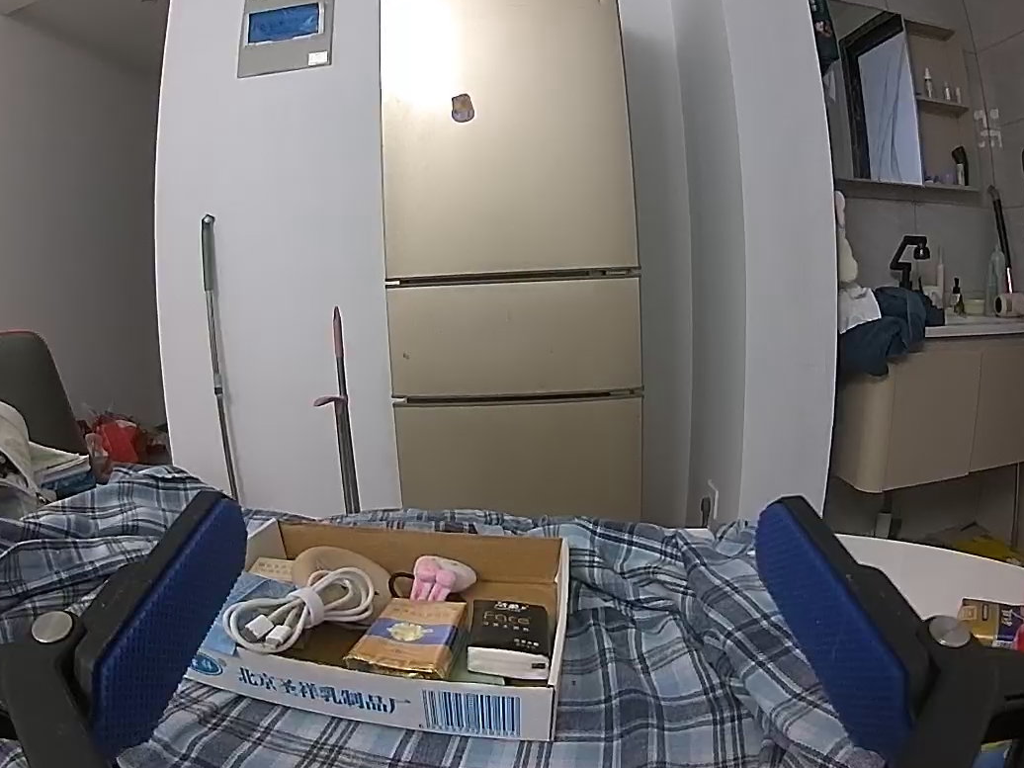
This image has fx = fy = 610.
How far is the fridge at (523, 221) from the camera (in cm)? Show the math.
Real span ≈ 52.0 cm
Edge pixels: (384, 226), (635, 217)
Apparent span = √((635 - 384)² + (226 - 217)²) = 251 px
Depth = focal length × real span / apparent span = 610 × 52.0 / 251 = 126.4 cm
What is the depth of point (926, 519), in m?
1.70
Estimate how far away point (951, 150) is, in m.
1.61
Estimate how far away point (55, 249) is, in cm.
260.6
